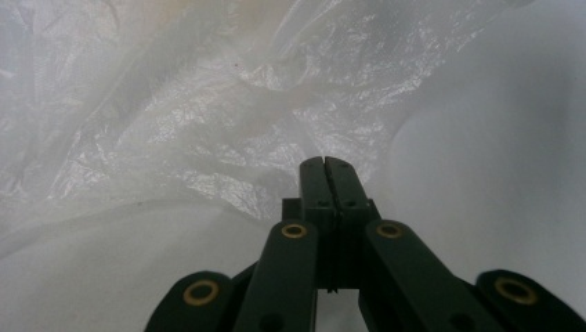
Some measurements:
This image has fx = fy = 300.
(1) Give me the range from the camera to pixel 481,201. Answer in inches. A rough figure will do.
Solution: 6 in
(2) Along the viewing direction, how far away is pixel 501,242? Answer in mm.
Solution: 132 mm
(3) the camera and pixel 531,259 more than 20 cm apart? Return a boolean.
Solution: false
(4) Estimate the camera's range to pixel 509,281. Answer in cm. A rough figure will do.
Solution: 6 cm
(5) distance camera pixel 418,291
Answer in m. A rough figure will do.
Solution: 0.05 m
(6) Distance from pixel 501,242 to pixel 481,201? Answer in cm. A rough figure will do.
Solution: 2 cm
